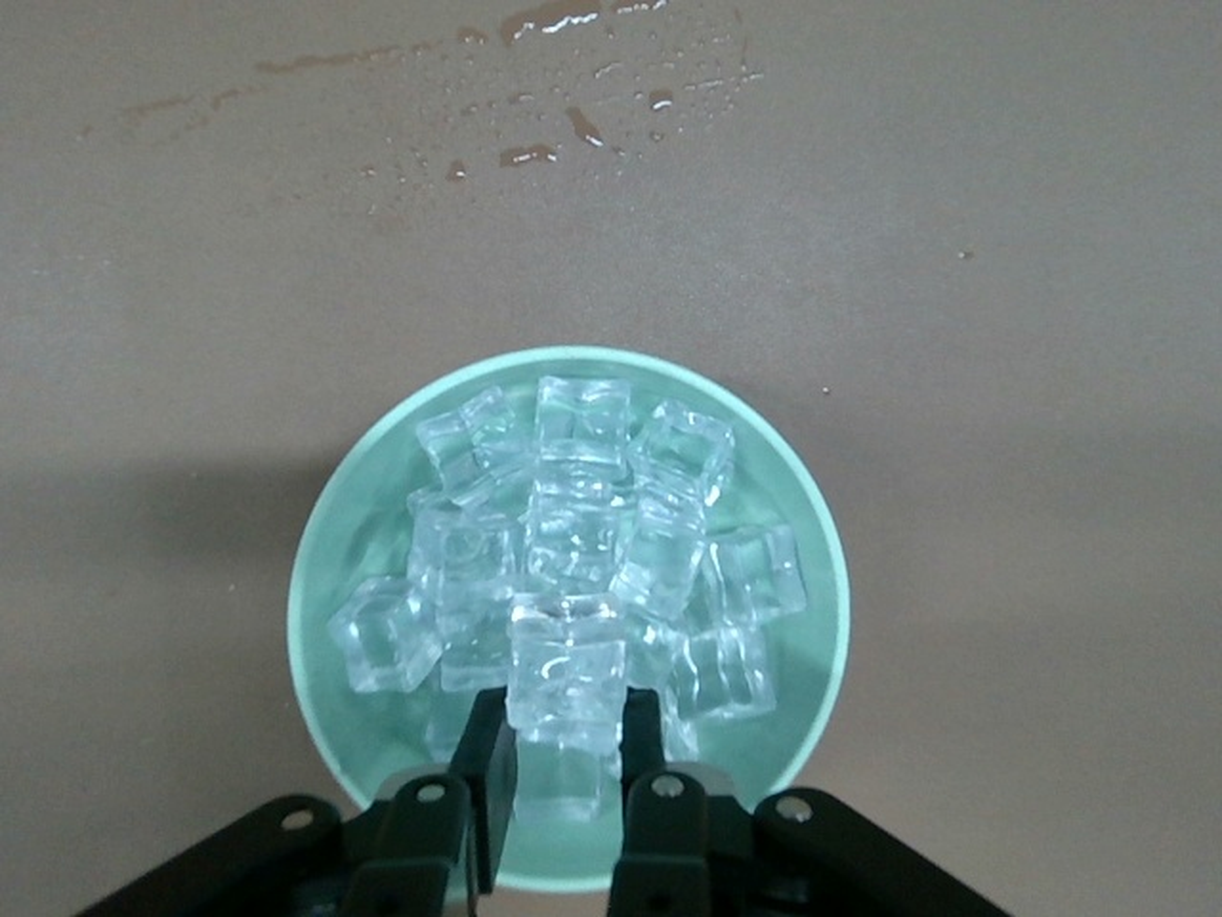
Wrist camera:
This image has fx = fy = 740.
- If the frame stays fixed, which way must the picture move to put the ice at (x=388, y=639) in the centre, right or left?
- Right.
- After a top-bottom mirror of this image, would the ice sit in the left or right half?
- Left.
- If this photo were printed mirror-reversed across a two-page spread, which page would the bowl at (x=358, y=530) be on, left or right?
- Right.
